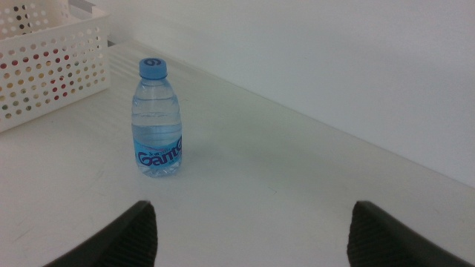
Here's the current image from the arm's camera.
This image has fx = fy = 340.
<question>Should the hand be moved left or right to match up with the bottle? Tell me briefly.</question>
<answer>left</answer>
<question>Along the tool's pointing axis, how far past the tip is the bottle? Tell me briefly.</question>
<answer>Roughly 11.5 inches ahead of the tips.</answer>
